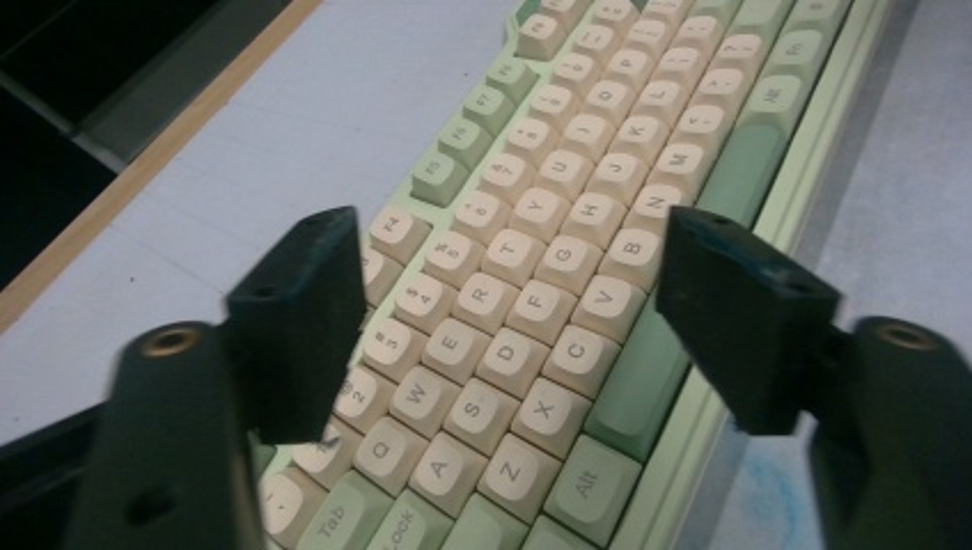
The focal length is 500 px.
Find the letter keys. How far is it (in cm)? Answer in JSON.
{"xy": [539, 285], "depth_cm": 15.9}
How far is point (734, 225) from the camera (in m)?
0.096
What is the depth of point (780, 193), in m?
0.156
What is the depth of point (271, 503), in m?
0.146
